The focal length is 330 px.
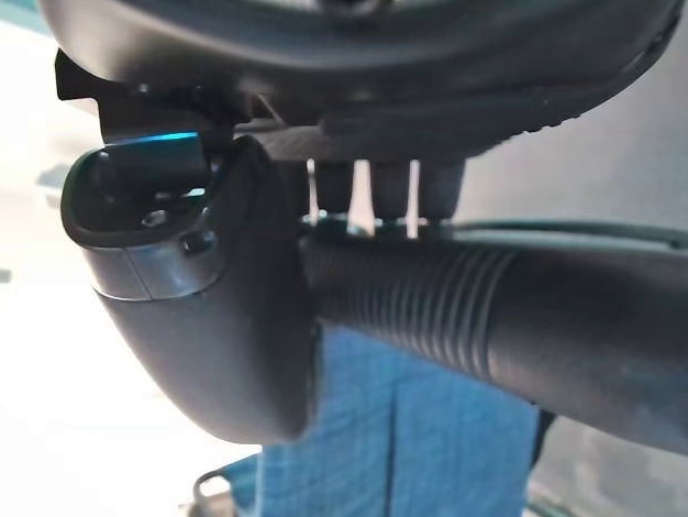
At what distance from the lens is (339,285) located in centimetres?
9.4

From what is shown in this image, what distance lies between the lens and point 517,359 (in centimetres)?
6.4

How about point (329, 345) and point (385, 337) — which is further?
point (329, 345)

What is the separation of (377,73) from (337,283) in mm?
54

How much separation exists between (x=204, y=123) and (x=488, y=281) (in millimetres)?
64

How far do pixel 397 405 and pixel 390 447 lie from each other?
0.069 feet

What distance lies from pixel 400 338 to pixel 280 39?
0.216 ft

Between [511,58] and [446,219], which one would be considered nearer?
[511,58]

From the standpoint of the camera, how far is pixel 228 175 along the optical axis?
0.064 meters

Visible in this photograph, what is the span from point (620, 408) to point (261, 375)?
0.069 meters

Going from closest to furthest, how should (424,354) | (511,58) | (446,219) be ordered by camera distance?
(511,58)
(424,354)
(446,219)

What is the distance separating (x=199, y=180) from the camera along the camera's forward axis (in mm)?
63

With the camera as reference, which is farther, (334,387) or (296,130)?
(334,387)

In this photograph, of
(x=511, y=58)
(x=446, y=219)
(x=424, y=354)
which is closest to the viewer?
(x=511, y=58)

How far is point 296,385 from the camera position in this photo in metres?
0.087

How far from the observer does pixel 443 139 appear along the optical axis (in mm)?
79

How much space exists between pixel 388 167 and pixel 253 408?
0.298 feet

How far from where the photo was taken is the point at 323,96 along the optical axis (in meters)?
0.061

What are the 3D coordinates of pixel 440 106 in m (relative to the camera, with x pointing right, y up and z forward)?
(0.018, 0.029, 0.064)

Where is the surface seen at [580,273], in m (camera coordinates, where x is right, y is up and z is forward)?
(0.045, -0.003, 0.063)

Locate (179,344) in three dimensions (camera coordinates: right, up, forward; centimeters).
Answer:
(-3.3, -1.7, 6.5)

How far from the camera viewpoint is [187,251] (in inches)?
2.20

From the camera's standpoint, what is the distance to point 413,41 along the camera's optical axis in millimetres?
50
